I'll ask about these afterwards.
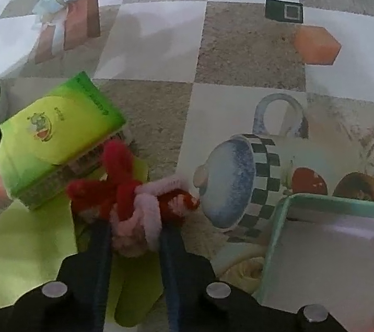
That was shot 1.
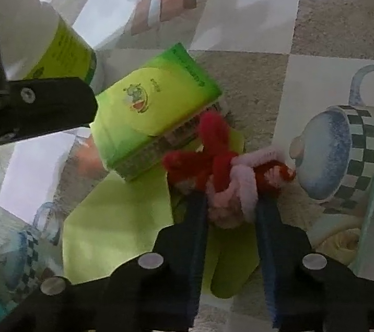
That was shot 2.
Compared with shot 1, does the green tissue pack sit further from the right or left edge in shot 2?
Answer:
Left
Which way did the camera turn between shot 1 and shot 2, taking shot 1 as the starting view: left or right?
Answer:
Left
